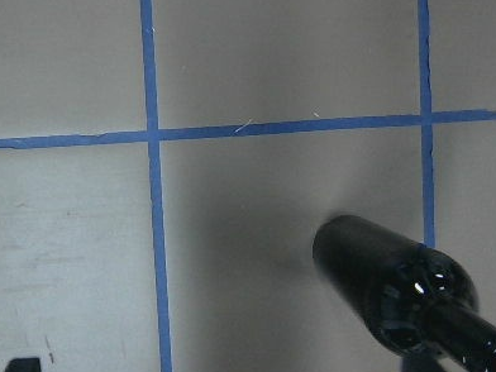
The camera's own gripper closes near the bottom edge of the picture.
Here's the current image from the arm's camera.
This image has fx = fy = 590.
Operator: Looking at the image, how far left or right of the fingertips is the bottle near (414, 296), in cm? Round it.
Robot: The left-right offset of the bottle near (414, 296) with respect to the end effector is 13 cm to the right.
